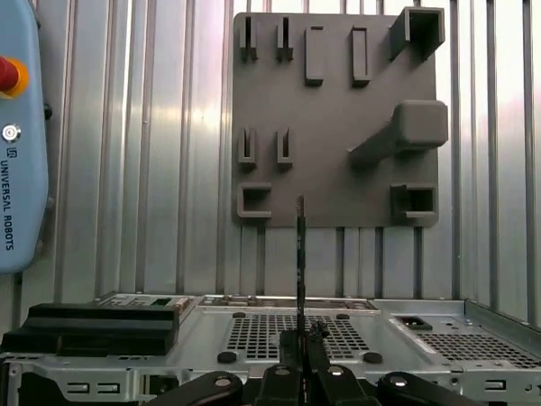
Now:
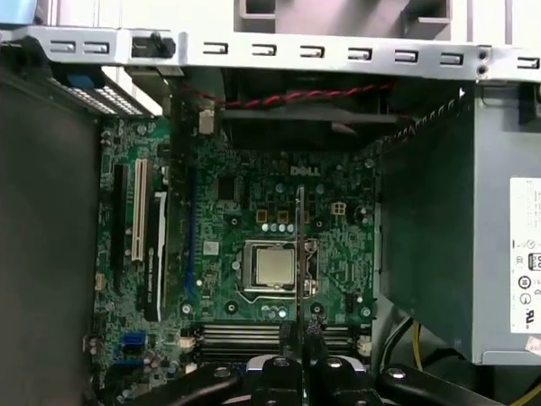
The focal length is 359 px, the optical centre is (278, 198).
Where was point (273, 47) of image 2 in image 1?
hidden
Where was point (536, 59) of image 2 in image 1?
[502, 382]
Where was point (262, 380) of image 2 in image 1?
on the gripper
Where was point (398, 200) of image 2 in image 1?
hidden
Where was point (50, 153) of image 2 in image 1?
hidden
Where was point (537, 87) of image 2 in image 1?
[503, 403]
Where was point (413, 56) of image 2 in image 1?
hidden
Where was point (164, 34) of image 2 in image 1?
[168, 372]
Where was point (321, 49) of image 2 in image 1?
hidden
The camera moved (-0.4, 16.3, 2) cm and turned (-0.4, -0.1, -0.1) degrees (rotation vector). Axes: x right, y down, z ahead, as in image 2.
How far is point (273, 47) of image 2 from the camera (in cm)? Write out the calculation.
Match in image 1: hidden, so can't triangulate
Estimated depth ≈ 16.3 cm
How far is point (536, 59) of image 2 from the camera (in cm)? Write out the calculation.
Match in image 1: (502, 382)
Lens distortion: small
Without the rotation = (502, 382) rotated by (0.4, 0.1, 0.1) degrees = (502, 379)
Shift in y = 379 − 59 = 320 px
Pixels from centre = 379 − 198 = 181 px
Depth = (focal length × move down − pixels from centre × move ahead) / shift = (359 × 16.3 − 181 × 2) / 320 = (5851.7 − 362) / 320 = 5489.7 / 320 = 17.2 cm
